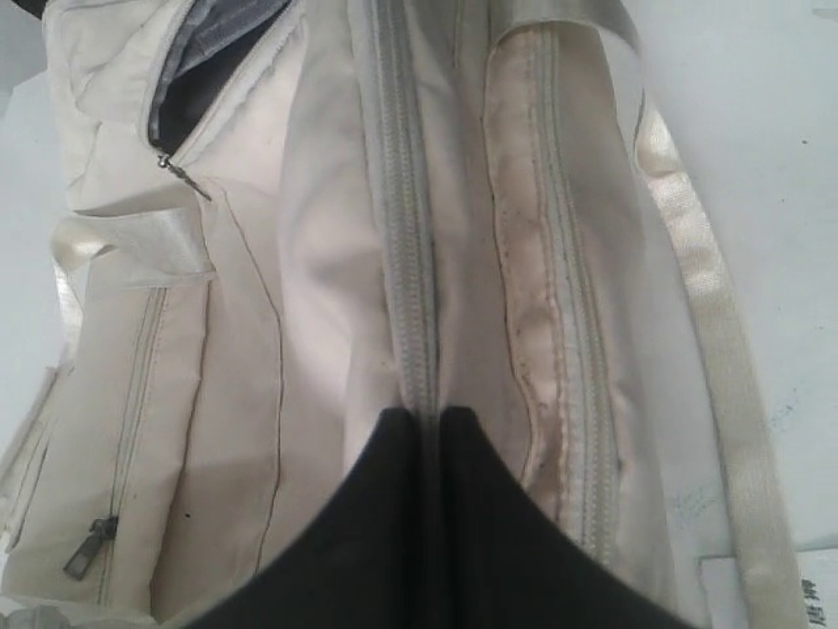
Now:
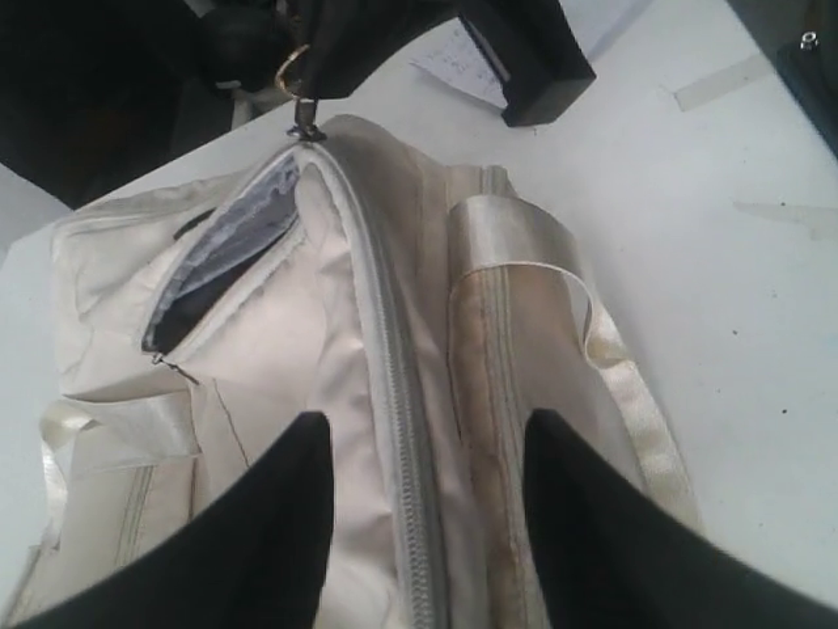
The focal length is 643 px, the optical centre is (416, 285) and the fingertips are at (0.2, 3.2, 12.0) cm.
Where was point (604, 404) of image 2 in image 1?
[651, 222]
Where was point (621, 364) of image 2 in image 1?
[672, 177]
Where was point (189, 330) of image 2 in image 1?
[195, 124]
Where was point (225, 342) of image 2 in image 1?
[235, 138]
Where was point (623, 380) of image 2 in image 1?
[674, 195]
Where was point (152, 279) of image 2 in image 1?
[149, 46]
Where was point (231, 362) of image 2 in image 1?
[241, 161]
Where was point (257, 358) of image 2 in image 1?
[269, 155]
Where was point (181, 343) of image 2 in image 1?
[187, 140]
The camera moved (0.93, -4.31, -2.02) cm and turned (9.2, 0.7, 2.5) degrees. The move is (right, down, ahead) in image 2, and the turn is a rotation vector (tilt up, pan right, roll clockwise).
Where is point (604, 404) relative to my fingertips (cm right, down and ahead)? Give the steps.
Match in image 1: (651, 222)
Lens distortion: small
With the camera's turn undone = (651, 222) rotated by (-9.2, -0.7, -2.5) degrees = (640, 316)
Parallax in y = 316 − 404 = -88 px
Pixels from centre = 316 − 285 = 31 px
Depth = (focal length × move down − pixels from centre × move ahead) / parallax = (643 × (-4.31) − 31 × (-2.02)) / (-88) = (-2771.33 − (-62.62)) / (-88) = -2708.71 / (-88) = 30.8 cm
Right of the camera = (x − centre x) × depth / focal length = (604 − 416) × 30.8 / 643 = 9.0 cm
Down from the camera = (y − centre y) × depth / focal length = (404 − 285) × 30.8 / 643 = 5.7 cm
Offset = (right, down, depth) − fingertips = (9.0, 5.7, 30.8) − (0.2, 3.2, 12.0) = (8.8, 2.5, 18.8) cm
If I closed now, would that point be between the fingertips? no
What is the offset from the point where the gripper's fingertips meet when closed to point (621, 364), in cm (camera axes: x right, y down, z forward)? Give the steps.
Match in image 1: (672, 177)
Lens distortion: small
With the camera's turn undone = (672, 177) rotated by (-9.2, -0.7, -2.5) degrees = (657, 271)
Parallax in y = 271 − 364 = -93 px
Pixels from centre = 271 − 285 = -14 px
Depth = (focal length × move down − pixels from centre × move ahead) / parallax = (643 × (-4.31) − (-14) × (-2.02)) / (-93) = (-2771.33 − 28.28) / (-93) = -2799.61 / (-93) = 30.1 cm
Right of the camera = (x − centre x) × depth / focal length = (621 − 416) × 30.1 / 643 = 9.6 cm
Down from the camera = (y − centre y) × depth / focal length = (364 − 285) × 30.1 / 643 = 3.7 cm
Offset = (right, down, depth) − fingertips = (9.6, 3.7, 30.1) − (0.2, 3.2, 12.0) = (9.4, 0.5, 18.1) cm
If I closed now, would that point be between the fingertips? no
